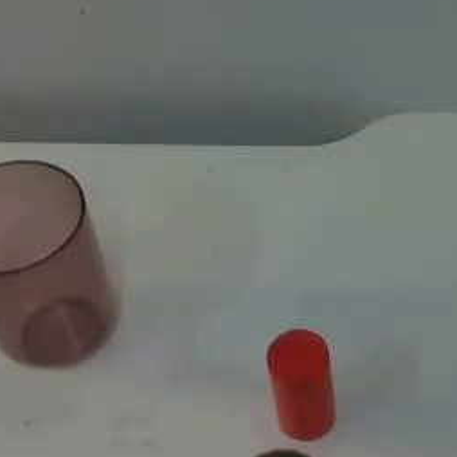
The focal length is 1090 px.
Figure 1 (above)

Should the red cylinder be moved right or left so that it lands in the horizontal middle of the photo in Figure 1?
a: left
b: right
a: left
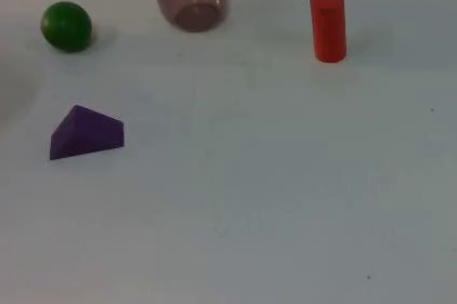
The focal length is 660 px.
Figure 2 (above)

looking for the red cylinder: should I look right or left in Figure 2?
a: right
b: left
a: right
